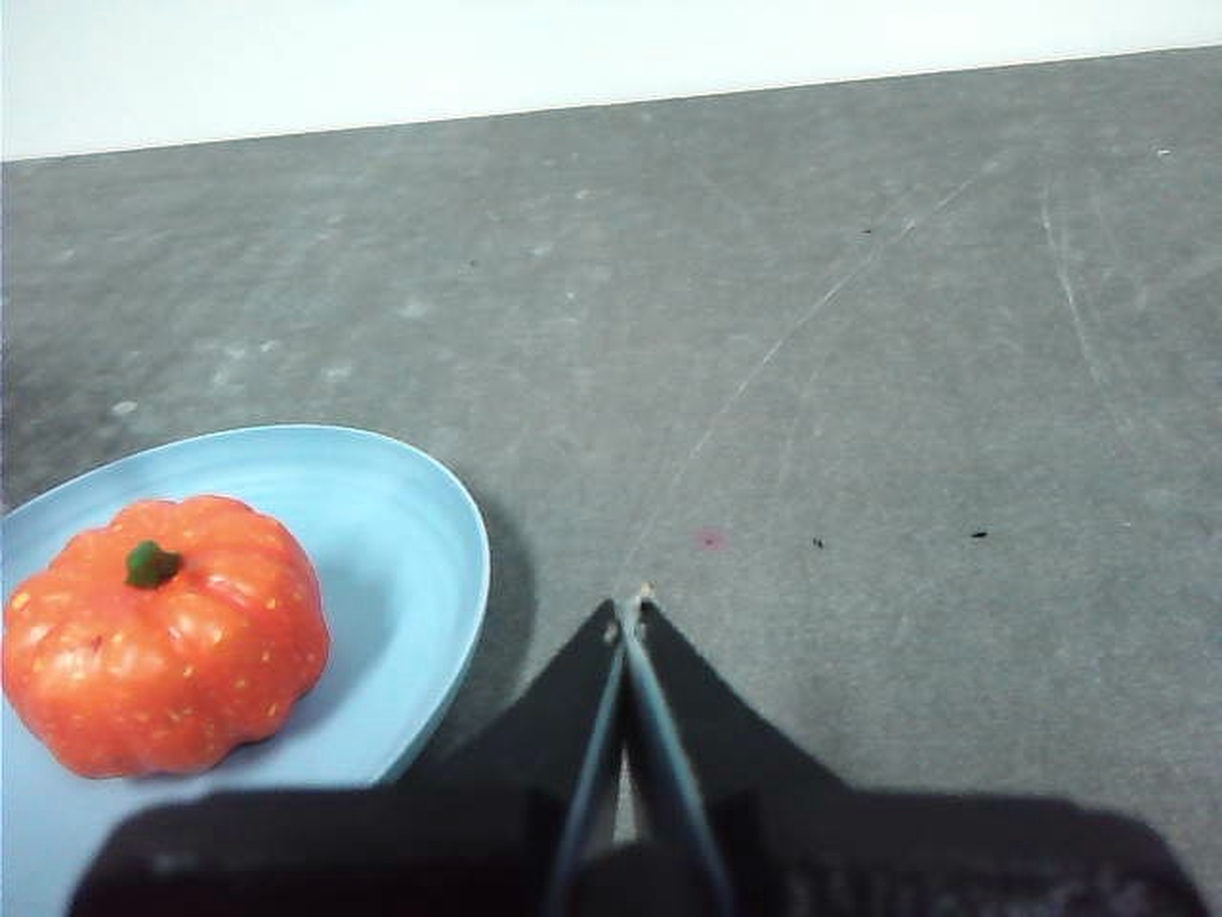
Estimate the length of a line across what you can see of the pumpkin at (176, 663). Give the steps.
Actual size ≈ 7.5 cm
Opposite edges: (105, 526), (225, 757)
Size in the image = sqrt((225 - 105)^2 + (757 - 526)^2) = 260 px
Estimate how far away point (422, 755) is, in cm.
24.4
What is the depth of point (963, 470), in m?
0.31
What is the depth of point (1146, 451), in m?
0.31
